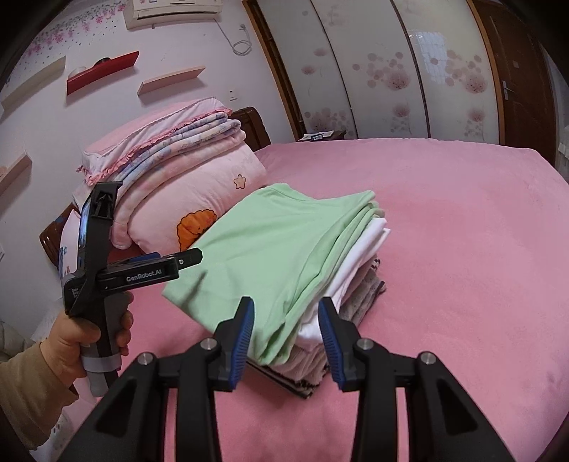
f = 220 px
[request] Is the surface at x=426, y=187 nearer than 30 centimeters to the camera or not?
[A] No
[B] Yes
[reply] [A]
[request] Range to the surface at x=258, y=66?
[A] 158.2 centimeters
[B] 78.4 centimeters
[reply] [A]
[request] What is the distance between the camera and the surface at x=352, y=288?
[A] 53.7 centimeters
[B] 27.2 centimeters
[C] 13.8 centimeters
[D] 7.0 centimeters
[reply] [B]
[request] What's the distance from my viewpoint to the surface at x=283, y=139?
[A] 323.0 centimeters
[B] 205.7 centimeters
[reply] [B]
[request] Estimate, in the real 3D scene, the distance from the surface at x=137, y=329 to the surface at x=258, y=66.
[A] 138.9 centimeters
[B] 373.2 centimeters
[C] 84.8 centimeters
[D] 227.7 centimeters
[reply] [D]
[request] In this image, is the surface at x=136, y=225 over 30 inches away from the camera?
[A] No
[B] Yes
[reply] [A]
